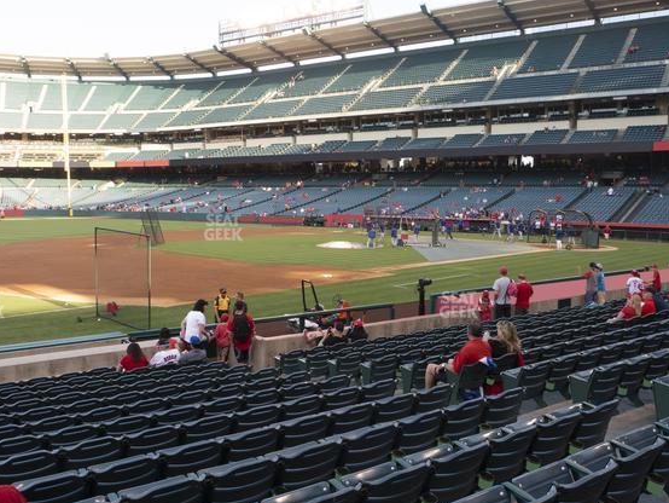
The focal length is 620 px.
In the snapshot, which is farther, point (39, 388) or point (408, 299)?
point (408, 299)

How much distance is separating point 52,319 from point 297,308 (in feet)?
27.7

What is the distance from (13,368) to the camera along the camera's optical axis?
12.8 m

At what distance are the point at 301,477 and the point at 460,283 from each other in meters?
22.7

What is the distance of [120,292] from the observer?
88.7 feet

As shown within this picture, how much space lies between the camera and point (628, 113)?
58785 millimetres

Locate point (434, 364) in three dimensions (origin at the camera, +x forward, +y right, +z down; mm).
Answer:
(9678, 1553, 1759)

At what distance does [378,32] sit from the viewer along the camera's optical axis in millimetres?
76567

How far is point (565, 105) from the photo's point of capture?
6356cm

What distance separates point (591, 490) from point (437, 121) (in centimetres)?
7093

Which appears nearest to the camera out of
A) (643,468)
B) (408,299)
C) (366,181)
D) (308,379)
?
(643,468)

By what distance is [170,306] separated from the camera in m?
23.8

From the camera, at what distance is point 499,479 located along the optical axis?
18.8 feet

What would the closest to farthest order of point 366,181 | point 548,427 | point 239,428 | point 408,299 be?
point 548,427, point 239,428, point 408,299, point 366,181

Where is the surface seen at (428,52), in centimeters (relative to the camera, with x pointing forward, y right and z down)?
(7948, 1199, -2544)

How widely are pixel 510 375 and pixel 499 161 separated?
6349cm

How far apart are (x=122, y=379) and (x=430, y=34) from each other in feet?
240

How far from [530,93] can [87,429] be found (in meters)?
62.1

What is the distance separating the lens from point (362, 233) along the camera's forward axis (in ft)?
176

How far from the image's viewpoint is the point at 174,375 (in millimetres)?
11099

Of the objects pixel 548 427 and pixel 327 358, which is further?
pixel 327 358

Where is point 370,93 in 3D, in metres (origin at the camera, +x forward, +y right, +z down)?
(77.41, 4.44, -19.63)

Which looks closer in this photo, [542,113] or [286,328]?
[286,328]
